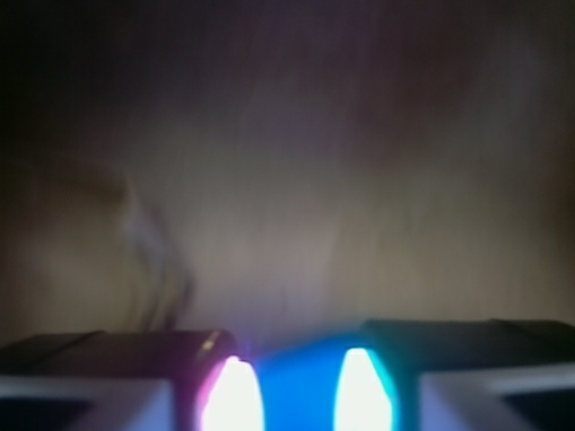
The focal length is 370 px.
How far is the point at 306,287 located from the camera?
0.08 meters

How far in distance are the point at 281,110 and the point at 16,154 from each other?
0.186 feet

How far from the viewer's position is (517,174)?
92mm

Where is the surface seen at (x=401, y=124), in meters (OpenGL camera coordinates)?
(0.027, 0.022, -0.089)

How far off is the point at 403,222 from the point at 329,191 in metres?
0.02

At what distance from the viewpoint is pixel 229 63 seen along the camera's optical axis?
0.277 ft

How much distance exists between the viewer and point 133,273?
74mm

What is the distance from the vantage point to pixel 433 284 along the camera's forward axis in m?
0.09

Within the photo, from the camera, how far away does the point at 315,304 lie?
0.08 metres

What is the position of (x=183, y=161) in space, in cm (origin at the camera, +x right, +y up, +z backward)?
(-2.2, 1.1, -7.9)

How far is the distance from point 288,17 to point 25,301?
84 mm

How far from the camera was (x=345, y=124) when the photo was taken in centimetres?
8.7

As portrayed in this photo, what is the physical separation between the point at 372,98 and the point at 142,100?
5.2cm

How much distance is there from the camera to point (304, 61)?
0.287 ft

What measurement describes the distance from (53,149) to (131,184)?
0.69 inches

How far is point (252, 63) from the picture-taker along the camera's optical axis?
85 mm

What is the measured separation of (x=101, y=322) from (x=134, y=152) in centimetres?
3.5

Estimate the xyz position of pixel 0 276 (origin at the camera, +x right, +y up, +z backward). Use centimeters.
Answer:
(-5.6, -1.2, -6.8)
